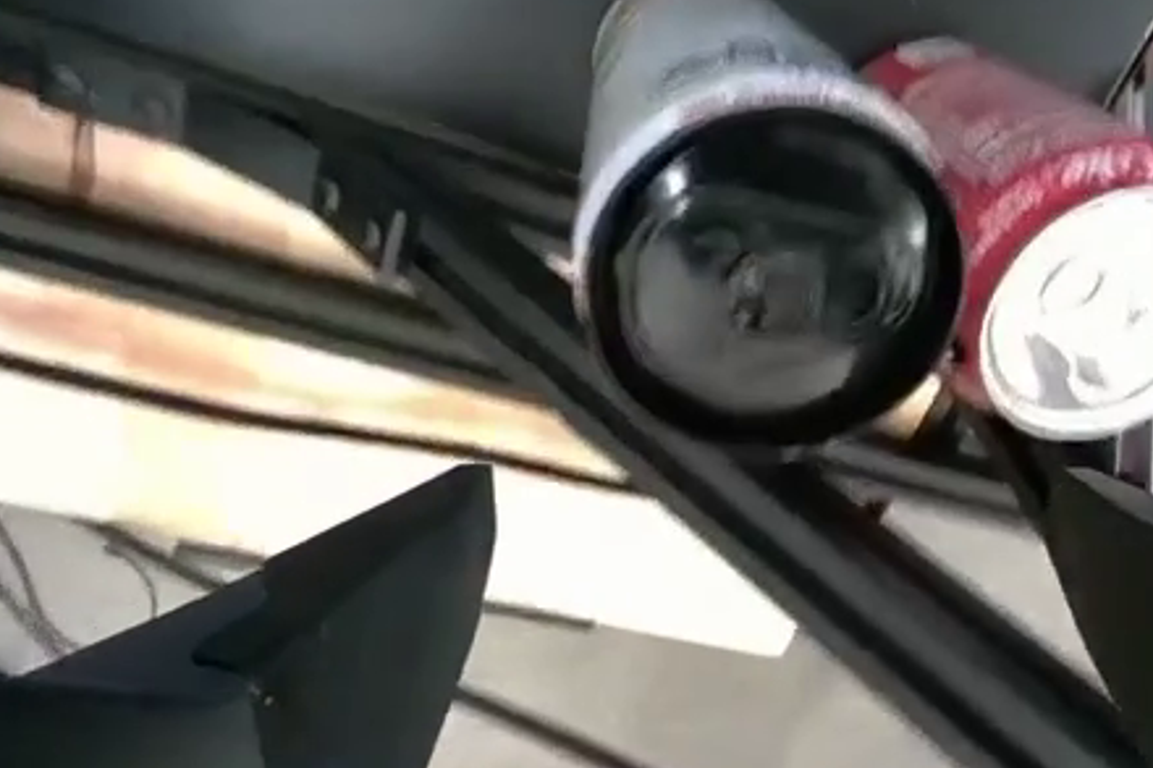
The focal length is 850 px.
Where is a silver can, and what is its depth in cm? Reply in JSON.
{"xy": [761, 216], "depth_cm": 11.1}
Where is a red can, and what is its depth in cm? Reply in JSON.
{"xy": [1078, 268], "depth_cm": 16.1}
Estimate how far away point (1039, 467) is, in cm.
23.4
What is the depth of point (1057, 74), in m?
0.27
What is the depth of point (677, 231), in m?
0.11
